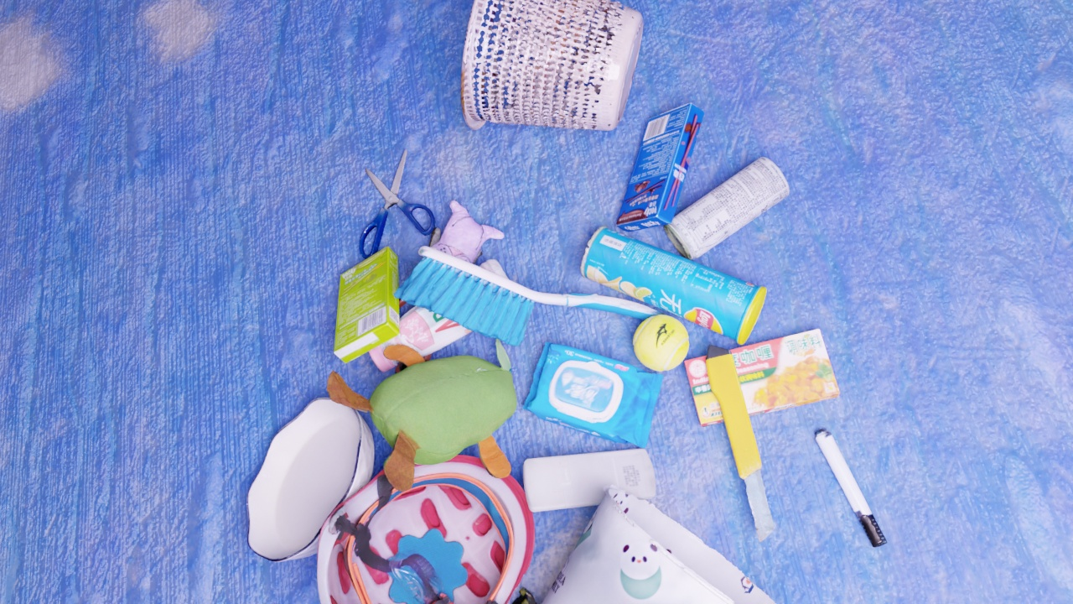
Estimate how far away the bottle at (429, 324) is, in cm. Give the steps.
Edges: (373, 362), (506, 276)
True size parallel to the image plane ≈ 20.1 cm
Apparent size = √((506 - 373)² + (362 - 276)²) = 158 px
Focal length ≈ 770 px
Distance from the camera = focal length · true size / apparent size = 770 · 20.1 / 158 = 98.0 cm
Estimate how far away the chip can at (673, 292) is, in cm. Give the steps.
Edges: (584, 251), (758, 317)
True size parallel to the image plane ≈ 22.2 cm
Apparent size = √((758 - 584)² + (317 - 251)²) = 186 px
Distance from the camera = focal length · true size / apparent size = 770 · 22.2 / 186 = 91.9 cm
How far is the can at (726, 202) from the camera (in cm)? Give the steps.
Edges: (673, 245), (781, 171)
True size parallel to the image plane ≈ 15.8 cm
Apparent size = √((781 - 673)² + (245 - 171)²) = 131 px
Distance from the camera = focal length · true size / apparent size = 770 · 15.8 / 131 = 92.9 cm
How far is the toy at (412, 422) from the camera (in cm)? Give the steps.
Edges: (328, 394), (516, 394)
True size parallel to the image plane ≈ 21.3 cm
Apparent size = 516 - 328 = 188 px
Distance from the camera = focal length · true size / apparent size = 770 · 21.3 / 188 = 87.2 cm
